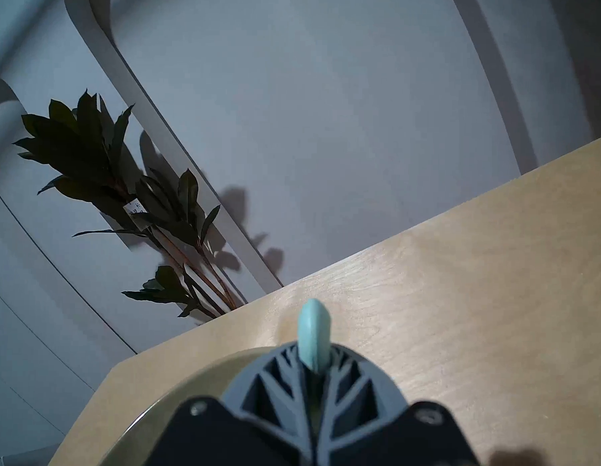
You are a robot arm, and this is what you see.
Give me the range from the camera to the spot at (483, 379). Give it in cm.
approx. 20.7 cm
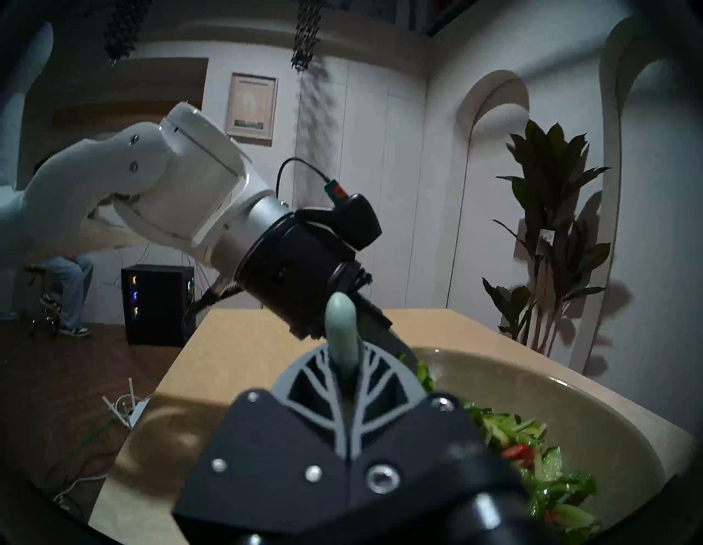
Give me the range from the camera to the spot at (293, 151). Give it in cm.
approx. 218.8 cm
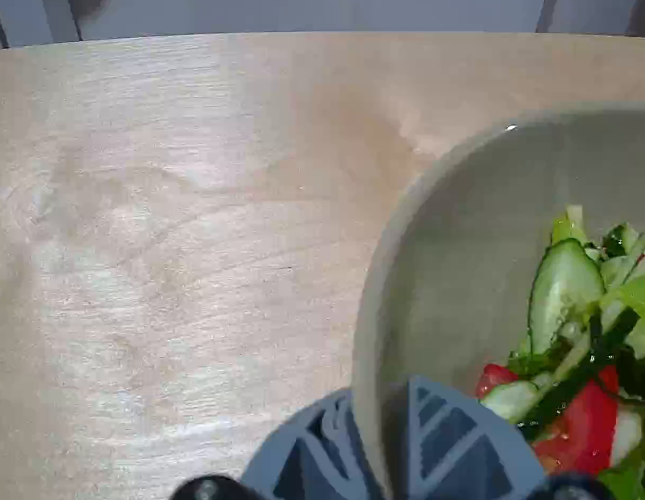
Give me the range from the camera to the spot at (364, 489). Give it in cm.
approx. 8.4 cm
